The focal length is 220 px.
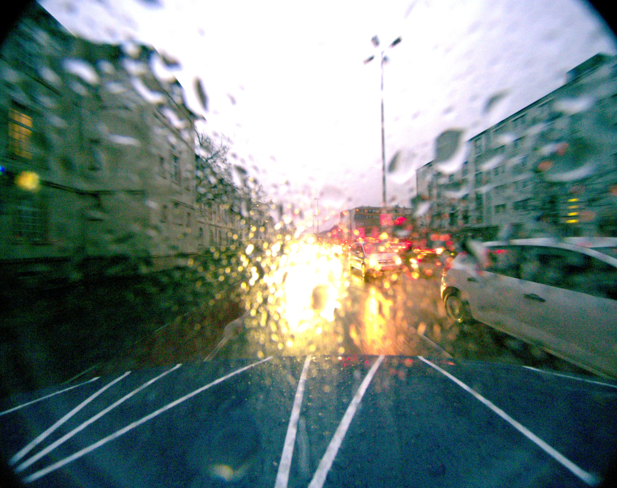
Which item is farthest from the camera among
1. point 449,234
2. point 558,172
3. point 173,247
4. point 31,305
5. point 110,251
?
point 449,234

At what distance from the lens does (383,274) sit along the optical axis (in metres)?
9.63

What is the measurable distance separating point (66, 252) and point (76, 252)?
19.3 inches

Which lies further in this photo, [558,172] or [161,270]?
[558,172]

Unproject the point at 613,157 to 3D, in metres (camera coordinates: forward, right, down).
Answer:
(20.61, 28.86, -8.44)

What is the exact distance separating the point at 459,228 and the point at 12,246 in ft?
142

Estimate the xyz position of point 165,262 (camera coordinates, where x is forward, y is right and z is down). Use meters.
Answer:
(13.97, -9.30, 1.03)

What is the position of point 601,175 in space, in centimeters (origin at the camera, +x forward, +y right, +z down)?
(2131, 2874, -698)

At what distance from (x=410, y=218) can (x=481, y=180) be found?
30.5 meters

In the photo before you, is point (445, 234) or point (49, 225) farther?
point (445, 234)

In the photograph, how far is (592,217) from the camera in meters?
18.7

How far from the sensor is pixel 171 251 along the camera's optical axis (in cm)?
1473

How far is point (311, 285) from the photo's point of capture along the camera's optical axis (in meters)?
8.83

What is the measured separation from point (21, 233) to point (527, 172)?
4580 centimetres

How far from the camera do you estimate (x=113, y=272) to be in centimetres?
1251

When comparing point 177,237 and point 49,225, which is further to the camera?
point 177,237

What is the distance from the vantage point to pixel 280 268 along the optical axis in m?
15.4

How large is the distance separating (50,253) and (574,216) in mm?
35385

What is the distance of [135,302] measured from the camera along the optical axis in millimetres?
7318

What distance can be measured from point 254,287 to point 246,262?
14.5 m

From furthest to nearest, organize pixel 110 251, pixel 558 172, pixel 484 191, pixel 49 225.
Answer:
1. pixel 484 191
2. pixel 558 172
3. pixel 110 251
4. pixel 49 225

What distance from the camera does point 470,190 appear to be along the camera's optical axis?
3639 cm

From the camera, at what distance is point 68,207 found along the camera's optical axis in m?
11.7
